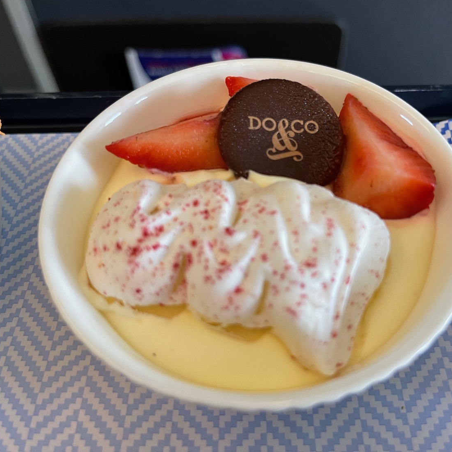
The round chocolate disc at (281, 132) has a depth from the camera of 17 centimeters.
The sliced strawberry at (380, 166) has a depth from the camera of 17 centimeters.
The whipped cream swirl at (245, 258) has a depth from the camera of 15 centimeters.
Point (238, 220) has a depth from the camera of 15 centimeters.
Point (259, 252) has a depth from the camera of 15 centimeters.
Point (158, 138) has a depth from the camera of 18 centimeters.
